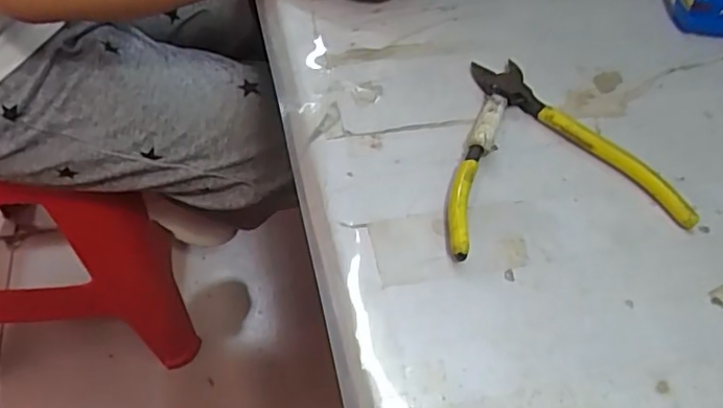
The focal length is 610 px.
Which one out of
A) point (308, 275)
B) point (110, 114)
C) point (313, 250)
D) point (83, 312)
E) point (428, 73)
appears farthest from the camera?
point (308, 275)

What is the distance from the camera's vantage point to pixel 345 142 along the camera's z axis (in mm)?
350

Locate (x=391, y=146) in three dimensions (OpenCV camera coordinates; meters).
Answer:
(0.017, -0.033, 0.352)

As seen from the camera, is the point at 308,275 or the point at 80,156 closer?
the point at 80,156

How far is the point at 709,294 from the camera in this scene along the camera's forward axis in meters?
0.306

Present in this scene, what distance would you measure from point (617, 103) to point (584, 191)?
87mm

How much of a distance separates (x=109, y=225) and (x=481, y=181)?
0.573m

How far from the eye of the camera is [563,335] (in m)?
0.288

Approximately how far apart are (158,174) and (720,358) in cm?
51.8

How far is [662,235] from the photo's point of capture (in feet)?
1.080

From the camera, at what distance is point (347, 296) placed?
290mm

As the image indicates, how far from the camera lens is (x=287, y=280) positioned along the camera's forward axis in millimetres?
1100

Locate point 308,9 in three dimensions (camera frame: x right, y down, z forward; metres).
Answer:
(-0.037, -0.135, 0.424)

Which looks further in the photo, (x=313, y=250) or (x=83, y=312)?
(x=83, y=312)

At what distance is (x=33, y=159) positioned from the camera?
593 millimetres

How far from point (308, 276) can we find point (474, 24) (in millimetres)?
730

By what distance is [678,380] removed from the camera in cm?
27.7

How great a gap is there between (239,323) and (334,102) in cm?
80.6

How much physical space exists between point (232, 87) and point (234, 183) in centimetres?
10.1

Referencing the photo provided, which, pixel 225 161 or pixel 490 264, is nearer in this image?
pixel 490 264

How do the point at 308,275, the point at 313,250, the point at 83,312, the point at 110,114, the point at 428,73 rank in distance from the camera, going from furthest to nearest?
the point at 308,275, the point at 83,312, the point at 110,114, the point at 428,73, the point at 313,250

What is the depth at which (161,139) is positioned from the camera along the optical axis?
0.594 meters

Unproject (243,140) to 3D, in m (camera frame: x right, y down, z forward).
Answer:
(-0.118, -0.063, 0.612)
